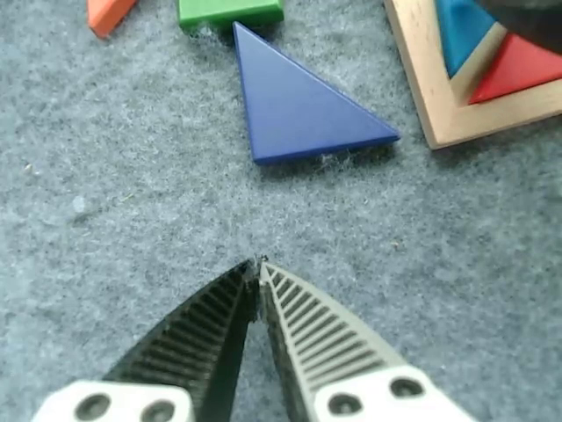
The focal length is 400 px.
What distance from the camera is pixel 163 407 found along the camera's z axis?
7.2 cm

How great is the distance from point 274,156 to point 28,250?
95 mm

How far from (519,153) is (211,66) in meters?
0.107

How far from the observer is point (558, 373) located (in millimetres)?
124

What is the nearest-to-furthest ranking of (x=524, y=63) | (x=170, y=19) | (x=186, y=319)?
(x=186, y=319) → (x=524, y=63) → (x=170, y=19)

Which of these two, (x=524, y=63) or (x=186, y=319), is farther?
(x=524, y=63)

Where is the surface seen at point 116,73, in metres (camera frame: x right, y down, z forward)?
(-0.059, -0.049, 0.143)

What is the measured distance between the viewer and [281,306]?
0.105 metres

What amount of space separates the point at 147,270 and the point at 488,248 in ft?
0.375

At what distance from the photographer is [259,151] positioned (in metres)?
0.127

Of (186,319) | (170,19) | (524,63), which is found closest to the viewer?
(186,319)

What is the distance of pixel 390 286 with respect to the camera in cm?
13.0

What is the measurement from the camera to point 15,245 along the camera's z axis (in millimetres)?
143

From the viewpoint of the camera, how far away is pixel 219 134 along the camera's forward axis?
0.138 meters

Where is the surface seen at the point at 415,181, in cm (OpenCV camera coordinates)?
(4.5, -1.0, 13.1)

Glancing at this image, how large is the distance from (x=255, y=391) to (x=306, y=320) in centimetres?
5.1

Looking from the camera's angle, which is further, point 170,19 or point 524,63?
point 170,19

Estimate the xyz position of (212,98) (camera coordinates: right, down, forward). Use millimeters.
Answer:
(-24, -40, 139)

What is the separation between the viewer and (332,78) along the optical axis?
0.446ft

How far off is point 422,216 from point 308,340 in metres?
0.063

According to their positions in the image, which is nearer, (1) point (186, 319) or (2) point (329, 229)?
(1) point (186, 319)

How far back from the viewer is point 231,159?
138mm
